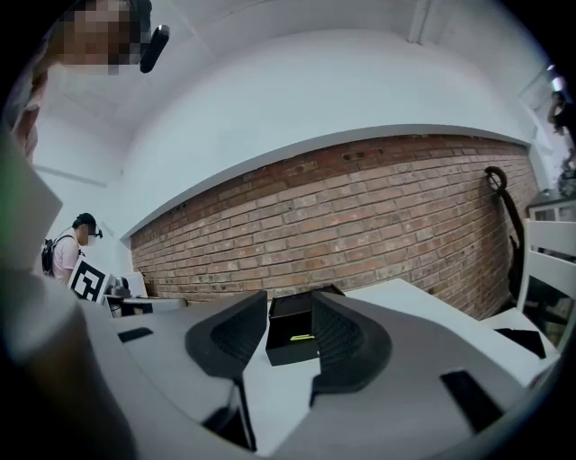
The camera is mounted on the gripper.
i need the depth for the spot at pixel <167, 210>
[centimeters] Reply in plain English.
Measured from the camera, the spot at pixel <167, 210> is 81 centimetres away.

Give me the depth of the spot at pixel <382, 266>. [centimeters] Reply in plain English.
Measured from the camera, the spot at pixel <382, 266> is 53 centimetres away.

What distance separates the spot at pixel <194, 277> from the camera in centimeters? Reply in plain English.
Measured from the camera, the spot at pixel <194, 277> is 76 centimetres away.

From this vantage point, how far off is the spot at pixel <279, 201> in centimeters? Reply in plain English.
Along the camera's viewing axis, the spot at pixel <279, 201> is 67 centimetres out.

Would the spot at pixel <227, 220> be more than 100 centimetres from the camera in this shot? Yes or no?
No.

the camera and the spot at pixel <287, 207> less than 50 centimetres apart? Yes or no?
No.

